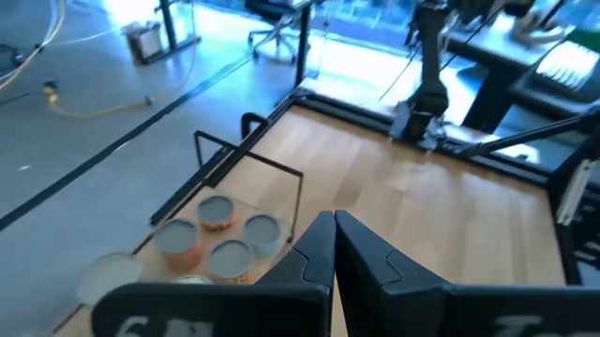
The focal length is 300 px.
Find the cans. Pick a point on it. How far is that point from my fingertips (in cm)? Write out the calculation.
Where the fingertips would meet: at (330, 224), depth ≈ 11.0 cm
Cans: at (231, 255), depth ≈ 44.1 cm
Ahead = object depth - fingertip depth = 44.1 - 11.0 = 33.1 cm
Right of the fingertips ≈ -11.4 cm
Down from the fingertips ≈ 10.3 cm
Straight-line distance = √(ahead² + right² + down²) = √(33.1² + (-11.4)² + 10.3²) = 36.5 cm
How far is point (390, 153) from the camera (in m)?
0.807
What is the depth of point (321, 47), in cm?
317.4
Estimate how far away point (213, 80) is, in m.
2.595
